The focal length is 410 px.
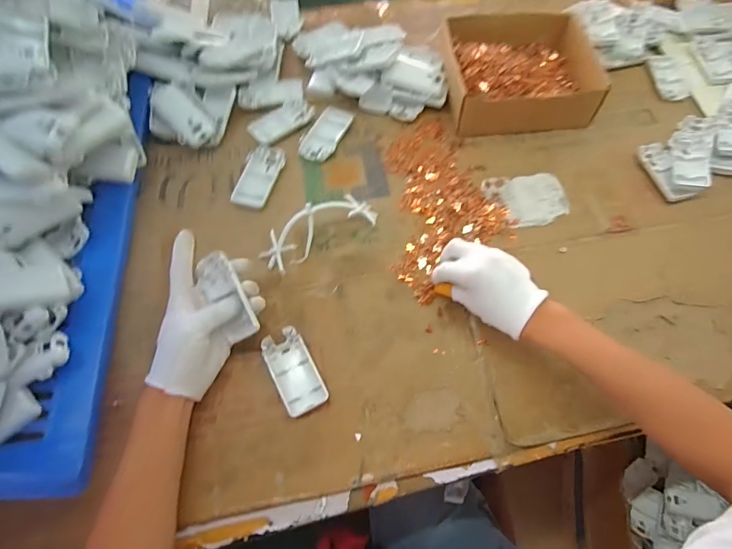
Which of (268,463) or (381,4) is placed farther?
(381,4)

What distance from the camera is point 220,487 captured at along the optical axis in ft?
1.354

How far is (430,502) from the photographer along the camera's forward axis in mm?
511

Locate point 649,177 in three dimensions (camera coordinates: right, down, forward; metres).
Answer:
(0.391, -0.134, 0.536)

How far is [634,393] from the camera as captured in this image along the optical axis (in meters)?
0.373

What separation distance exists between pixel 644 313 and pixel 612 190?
173 millimetres

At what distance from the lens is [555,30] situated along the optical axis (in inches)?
24.70

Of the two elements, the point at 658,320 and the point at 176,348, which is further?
the point at 658,320

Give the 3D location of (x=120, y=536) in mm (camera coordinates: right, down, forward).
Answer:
(-205, 221, 352)

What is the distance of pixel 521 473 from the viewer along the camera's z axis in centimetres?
72.9

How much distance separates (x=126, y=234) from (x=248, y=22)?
0.429 m

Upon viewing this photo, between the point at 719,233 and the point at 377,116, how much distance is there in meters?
0.487

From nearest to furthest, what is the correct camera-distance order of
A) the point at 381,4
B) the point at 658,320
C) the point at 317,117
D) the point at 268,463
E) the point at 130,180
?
the point at 268,463, the point at 658,320, the point at 130,180, the point at 317,117, the point at 381,4

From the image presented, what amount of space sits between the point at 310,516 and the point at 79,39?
1.948 ft

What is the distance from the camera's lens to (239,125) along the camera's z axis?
0.608 metres

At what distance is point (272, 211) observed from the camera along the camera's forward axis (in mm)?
556

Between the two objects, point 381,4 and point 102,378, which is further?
point 381,4

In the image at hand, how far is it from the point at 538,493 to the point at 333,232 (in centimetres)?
60.5

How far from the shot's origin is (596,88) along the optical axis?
54.6 cm

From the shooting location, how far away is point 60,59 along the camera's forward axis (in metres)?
0.506

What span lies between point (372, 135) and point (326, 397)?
37.2cm

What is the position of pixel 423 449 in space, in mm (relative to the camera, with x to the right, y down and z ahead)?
(62, 186, 420)

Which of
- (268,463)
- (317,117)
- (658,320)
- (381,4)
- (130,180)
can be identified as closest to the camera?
(268,463)
